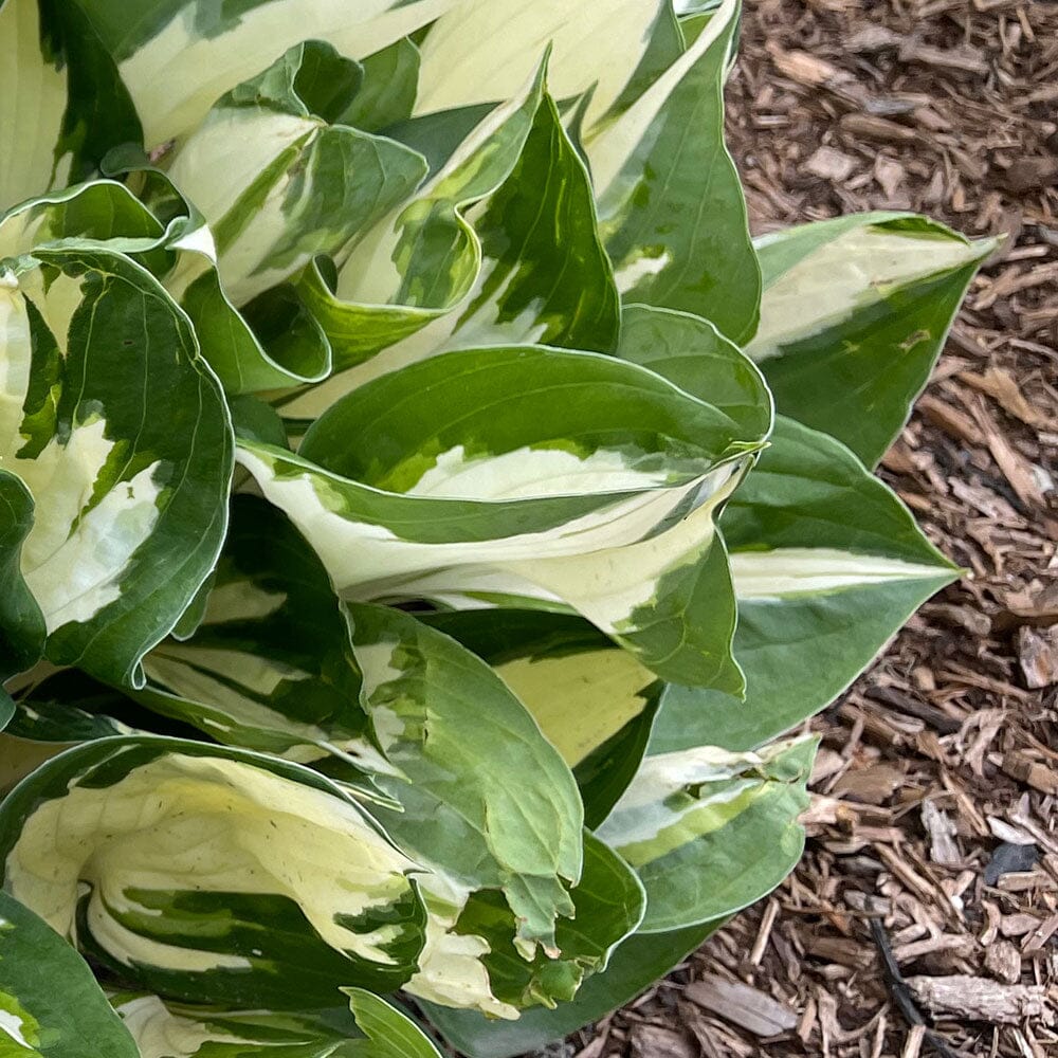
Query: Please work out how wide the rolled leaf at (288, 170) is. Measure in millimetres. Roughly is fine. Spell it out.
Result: sixty-eight millimetres
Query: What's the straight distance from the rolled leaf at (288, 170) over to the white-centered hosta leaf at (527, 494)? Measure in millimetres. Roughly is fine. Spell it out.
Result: one hundred eleven millimetres
